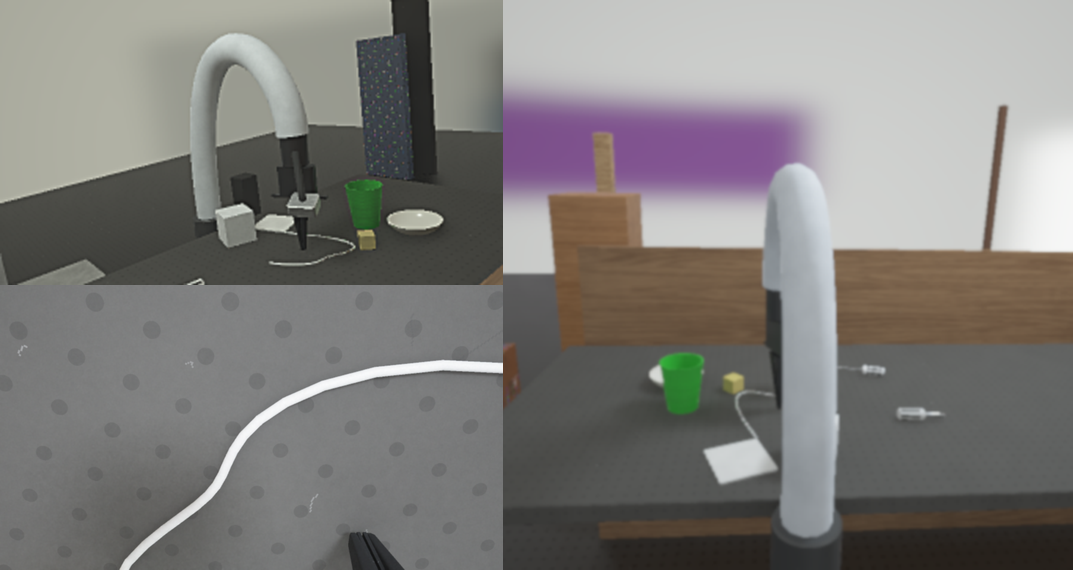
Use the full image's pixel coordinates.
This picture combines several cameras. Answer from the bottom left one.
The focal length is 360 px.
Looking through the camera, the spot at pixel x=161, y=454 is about 129 millimetres away.
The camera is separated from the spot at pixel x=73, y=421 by 124 millimetres.
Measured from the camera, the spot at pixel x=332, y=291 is 112 millimetres away.
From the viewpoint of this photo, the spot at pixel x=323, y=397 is 123 millimetres away.
